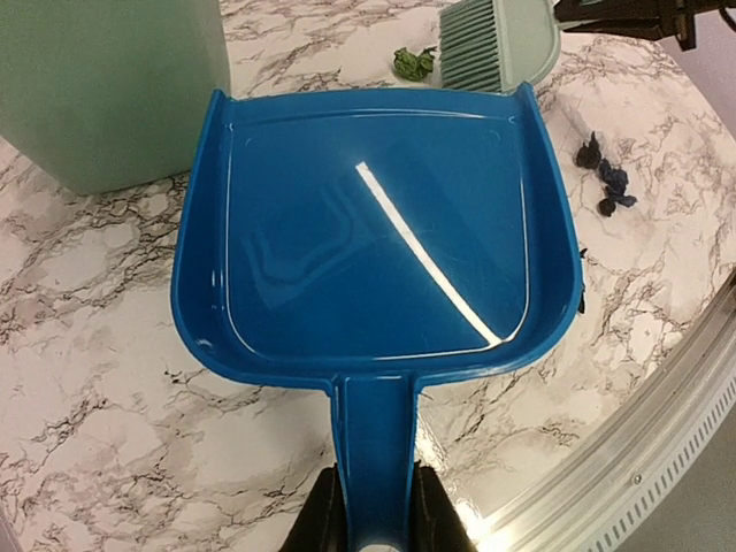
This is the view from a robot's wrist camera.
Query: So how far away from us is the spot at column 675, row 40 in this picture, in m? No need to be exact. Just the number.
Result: 0.47
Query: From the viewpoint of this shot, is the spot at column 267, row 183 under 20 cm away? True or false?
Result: true
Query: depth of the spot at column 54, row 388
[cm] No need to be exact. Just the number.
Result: 25
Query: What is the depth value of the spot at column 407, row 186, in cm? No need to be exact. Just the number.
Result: 12
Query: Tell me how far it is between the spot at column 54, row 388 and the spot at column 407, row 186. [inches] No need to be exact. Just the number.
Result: 13
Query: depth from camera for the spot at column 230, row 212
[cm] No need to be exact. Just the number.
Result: 12
